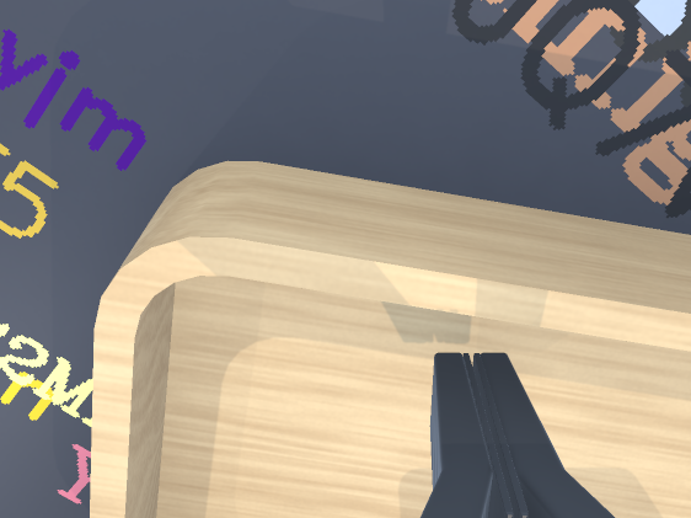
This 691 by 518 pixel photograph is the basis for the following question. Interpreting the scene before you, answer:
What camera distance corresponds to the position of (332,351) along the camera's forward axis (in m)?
0.121

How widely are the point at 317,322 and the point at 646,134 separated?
5.8 centimetres

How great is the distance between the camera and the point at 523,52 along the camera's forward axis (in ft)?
0.332

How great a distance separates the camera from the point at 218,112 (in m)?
0.105

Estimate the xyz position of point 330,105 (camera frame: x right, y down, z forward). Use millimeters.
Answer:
(-2, -23, 105)

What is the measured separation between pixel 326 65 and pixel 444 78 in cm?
1.7

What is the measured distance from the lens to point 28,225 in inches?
4.49

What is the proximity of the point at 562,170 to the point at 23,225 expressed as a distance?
8.6 cm

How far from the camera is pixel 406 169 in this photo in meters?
0.109

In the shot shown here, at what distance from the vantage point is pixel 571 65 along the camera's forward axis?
102 mm

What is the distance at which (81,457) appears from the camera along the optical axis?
0.136 m

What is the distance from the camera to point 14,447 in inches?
5.32

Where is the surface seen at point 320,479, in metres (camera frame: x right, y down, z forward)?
(-0.005, 0.041, 0.134)

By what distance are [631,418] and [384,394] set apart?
0.044 m
